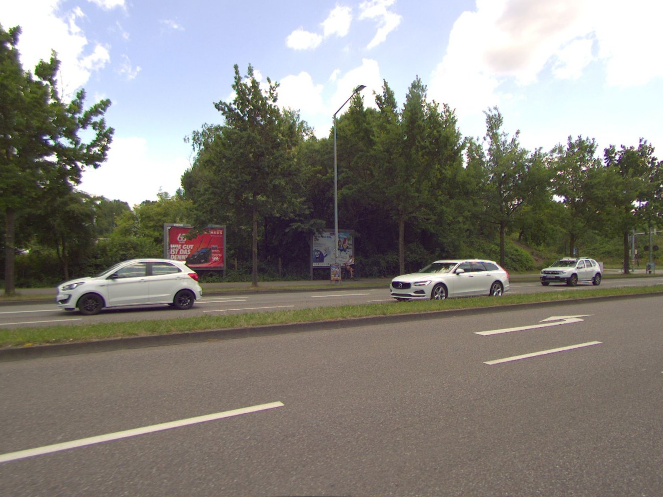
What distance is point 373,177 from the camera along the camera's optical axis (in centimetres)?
2769

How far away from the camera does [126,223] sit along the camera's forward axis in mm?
30988

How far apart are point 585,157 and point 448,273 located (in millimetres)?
29175

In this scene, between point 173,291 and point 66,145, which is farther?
point 66,145

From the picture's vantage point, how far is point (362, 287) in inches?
787

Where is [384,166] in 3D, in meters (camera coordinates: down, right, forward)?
(-4.95, 3.28, 25.87)

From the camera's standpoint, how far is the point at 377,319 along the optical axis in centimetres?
864

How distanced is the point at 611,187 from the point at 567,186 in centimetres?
368

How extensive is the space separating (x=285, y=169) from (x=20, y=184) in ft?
38.3

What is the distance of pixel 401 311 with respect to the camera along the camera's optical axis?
29.8ft

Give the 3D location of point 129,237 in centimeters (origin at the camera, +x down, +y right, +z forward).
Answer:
(-68, -1296, 2562)

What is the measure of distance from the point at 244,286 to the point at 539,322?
12885 mm

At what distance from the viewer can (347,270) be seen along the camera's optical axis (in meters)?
27.6

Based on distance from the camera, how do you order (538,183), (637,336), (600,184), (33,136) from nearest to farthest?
(637,336), (33,136), (538,183), (600,184)

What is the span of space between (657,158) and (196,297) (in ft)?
150

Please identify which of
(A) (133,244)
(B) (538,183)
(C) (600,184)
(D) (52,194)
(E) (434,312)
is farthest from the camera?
(C) (600,184)

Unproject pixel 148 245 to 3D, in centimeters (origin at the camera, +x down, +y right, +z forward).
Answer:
(-20, -1224, 2665)

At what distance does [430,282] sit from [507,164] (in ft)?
66.2

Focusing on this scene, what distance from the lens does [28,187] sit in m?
15.1

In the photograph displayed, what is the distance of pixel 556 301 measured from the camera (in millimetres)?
12374

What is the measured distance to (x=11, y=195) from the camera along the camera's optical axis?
14487 mm

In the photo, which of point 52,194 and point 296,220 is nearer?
point 52,194

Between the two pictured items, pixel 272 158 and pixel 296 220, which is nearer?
pixel 272 158
